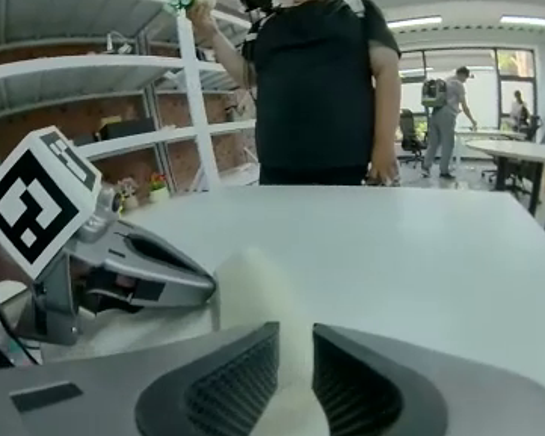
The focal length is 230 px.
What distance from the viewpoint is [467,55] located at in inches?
122.48

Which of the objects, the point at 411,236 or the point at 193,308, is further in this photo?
the point at 411,236

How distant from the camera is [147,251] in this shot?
20.9 centimetres

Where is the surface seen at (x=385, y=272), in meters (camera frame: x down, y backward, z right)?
(0.059, -0.223, 0.120)

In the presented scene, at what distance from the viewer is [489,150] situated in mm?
993

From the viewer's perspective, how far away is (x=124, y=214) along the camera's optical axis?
1257mm

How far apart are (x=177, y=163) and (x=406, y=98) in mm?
4969

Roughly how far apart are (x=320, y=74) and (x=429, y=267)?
2.157ft

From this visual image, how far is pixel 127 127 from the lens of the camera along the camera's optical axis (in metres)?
1.012

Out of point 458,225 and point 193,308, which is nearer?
point 193,308

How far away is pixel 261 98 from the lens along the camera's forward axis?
0.761m

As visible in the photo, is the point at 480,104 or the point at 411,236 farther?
the point at 480,104

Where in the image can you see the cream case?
(257, 279)

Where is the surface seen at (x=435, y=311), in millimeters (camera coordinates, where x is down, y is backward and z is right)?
(80, -158, 136)

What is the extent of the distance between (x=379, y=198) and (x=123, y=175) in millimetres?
1784

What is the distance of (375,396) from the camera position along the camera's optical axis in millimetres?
61

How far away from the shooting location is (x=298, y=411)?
111mm

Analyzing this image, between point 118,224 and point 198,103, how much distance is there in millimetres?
1353
